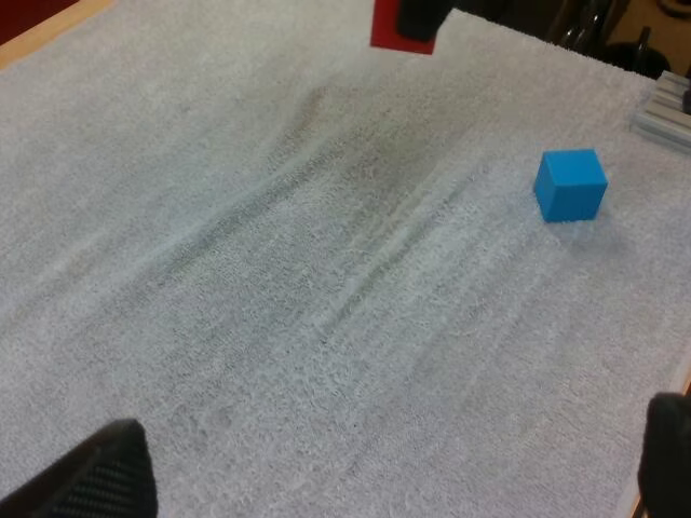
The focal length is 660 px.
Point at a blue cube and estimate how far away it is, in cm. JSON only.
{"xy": [571, 183], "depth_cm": 47.4}
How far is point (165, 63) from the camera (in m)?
0.61
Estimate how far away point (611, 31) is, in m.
1.34
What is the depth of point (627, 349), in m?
0.43
